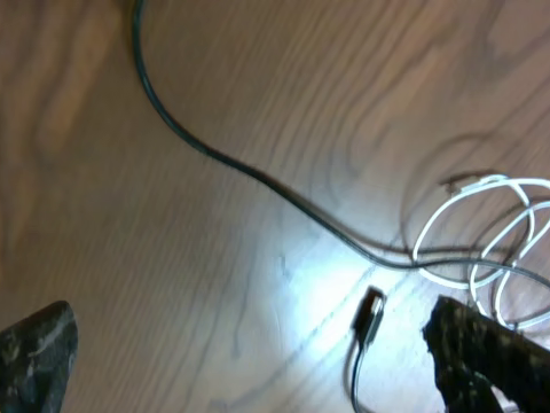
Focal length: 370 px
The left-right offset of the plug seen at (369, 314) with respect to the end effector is 9.5 centimeters to the right.
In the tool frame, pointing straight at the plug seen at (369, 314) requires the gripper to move down.
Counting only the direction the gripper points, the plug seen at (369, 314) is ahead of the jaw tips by 15.4 centimeters.
